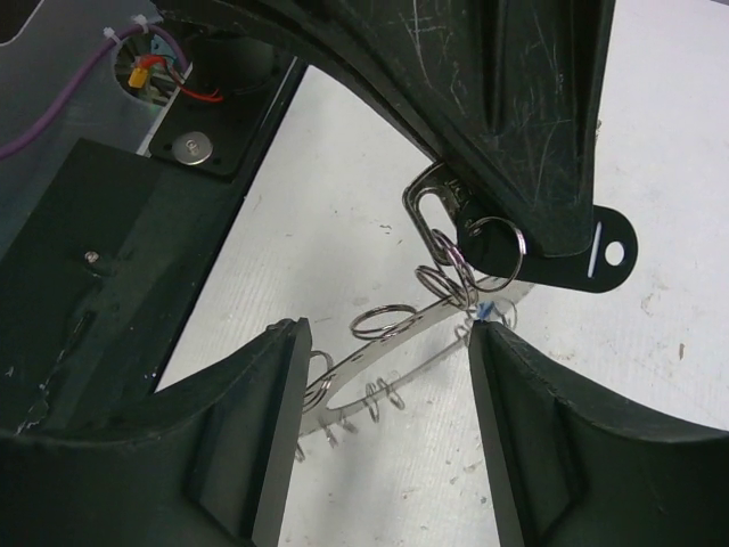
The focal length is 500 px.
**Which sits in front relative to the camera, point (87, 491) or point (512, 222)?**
point (87, 491)

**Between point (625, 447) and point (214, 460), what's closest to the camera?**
point (625, 447)

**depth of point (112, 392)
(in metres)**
around 0.327m

